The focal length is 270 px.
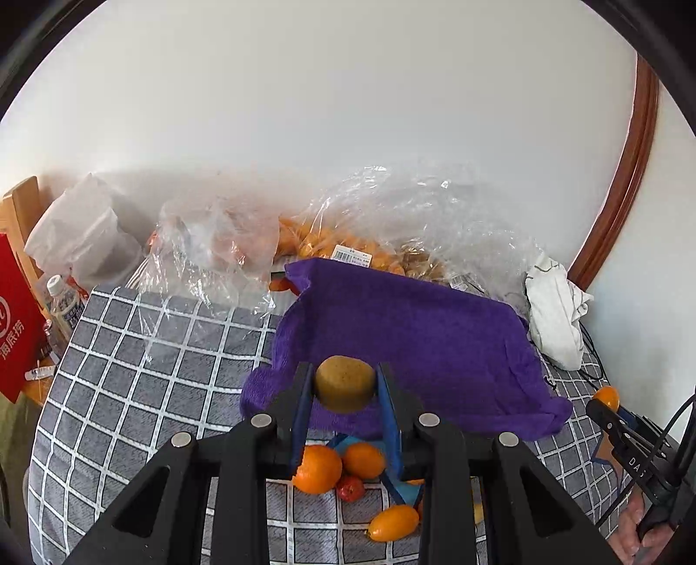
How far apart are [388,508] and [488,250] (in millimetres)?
429

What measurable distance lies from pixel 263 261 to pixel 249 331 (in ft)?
0.285

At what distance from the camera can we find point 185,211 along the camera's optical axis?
0.973 ft

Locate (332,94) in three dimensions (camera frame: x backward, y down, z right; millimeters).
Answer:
(-314, -313, -17)

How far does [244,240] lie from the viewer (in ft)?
1.042

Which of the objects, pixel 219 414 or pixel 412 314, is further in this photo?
pixel 412 314

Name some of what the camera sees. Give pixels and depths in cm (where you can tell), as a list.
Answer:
- bottle (65, 300)
- red bag (15, 313)
- brown kiwi (345, 383): 10.8 cm
- purple towel (418, 339): 32.8 cm

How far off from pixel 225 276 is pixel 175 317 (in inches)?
3.09

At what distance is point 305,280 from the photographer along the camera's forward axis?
0.958ft

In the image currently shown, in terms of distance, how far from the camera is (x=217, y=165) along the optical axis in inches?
14.75

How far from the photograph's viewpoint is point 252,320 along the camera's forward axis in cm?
29.1

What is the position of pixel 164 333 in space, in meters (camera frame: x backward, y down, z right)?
(-0.248, 0.035, -0.199)

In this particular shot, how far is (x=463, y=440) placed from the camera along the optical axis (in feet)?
0.206

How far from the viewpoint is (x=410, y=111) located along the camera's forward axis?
1.092ft

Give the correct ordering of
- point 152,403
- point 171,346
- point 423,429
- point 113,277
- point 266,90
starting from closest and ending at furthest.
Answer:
point 423,429 → point 152,403 → point 171,346 → point 266,90 → point 113,277

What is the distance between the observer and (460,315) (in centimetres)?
37.7

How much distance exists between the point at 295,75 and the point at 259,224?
243mm

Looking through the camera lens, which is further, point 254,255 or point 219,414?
point 254,255
